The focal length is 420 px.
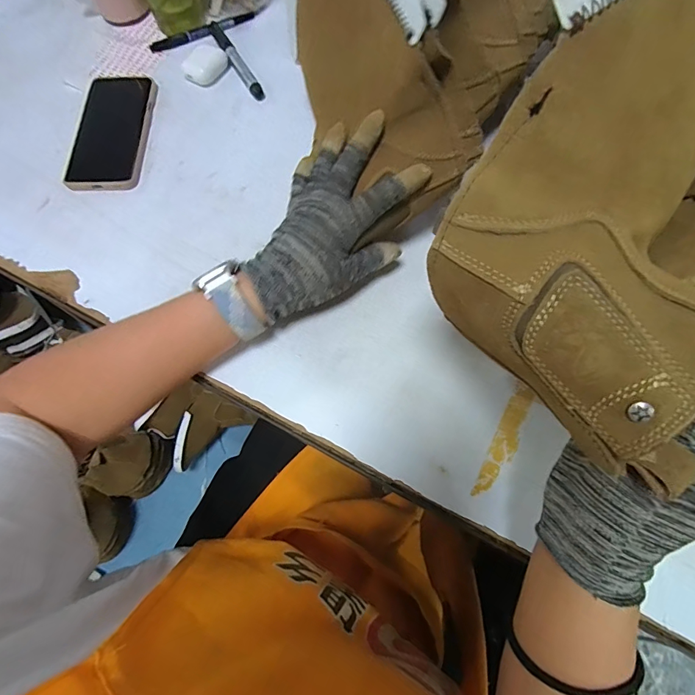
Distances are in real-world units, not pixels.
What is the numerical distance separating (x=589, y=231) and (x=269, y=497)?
459 mm

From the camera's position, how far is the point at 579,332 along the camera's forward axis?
17.0 centimetres

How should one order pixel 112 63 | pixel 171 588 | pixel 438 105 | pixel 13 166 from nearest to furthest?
pixel 171 588 → pixel 438 105 → pixel 13 166 → pixel 112 63

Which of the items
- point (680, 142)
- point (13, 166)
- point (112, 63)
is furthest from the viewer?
point (112, 63)

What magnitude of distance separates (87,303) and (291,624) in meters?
0.344

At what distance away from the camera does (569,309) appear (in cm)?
17.2

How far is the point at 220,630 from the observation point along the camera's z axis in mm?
246

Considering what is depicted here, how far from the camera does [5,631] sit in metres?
0.185

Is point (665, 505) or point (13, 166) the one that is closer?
point (665, 505)

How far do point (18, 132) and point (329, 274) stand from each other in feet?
1.451

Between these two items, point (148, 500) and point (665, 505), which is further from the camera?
point (148, 500)

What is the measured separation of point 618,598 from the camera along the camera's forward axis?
213 mm

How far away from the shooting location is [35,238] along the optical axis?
0.441 meters

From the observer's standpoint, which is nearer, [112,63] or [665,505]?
[665,505]

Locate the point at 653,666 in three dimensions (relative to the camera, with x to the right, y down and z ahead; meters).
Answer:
(0.651, 0.678, 0.886)

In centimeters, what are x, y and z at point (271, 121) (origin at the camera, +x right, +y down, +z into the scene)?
(-9.1, -27.0, 49.8)

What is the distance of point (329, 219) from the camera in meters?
0.342

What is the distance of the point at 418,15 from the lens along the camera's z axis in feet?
0.948

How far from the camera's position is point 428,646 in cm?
35.8

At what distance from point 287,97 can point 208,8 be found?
0.656 feet

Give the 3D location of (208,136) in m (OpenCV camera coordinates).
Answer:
(-0.164, -0.249, 0.491)

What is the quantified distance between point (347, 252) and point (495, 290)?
0.189 meters

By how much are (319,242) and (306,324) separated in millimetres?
90
